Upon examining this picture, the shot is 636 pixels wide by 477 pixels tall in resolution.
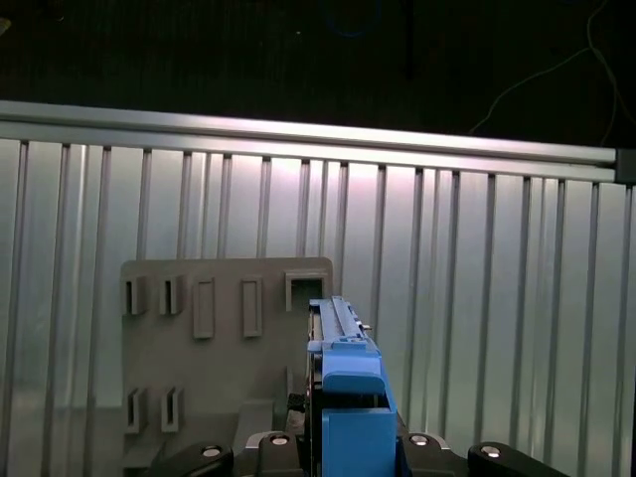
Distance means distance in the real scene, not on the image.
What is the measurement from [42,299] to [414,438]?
402 mm

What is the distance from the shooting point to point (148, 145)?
0.39 metres

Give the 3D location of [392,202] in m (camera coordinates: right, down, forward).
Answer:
(0.076, -0.043, 0.406)

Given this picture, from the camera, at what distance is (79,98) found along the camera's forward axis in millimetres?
1145

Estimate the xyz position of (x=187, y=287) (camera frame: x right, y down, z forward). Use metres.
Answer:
(-0.127, 0.043, 0.379)

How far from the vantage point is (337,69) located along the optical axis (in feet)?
3.90

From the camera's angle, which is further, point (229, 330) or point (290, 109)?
point (290, 109)

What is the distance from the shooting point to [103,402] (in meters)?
0.39

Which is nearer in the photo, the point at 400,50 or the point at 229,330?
the point at 229,330

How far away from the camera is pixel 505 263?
1.365 ft

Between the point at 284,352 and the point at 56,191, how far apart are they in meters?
0.27

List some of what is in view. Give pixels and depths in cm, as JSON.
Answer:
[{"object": "disk", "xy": [343, 383], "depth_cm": 10.9}, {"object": "holder plate", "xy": [225, 338], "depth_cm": 38.5}]

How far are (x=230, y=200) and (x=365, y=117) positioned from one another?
0.90 m

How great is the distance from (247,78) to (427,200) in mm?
942

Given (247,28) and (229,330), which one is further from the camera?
(247,28)

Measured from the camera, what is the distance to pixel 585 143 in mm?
1248

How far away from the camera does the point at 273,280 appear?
0.39 m

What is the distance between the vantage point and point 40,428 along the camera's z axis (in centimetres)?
38.1
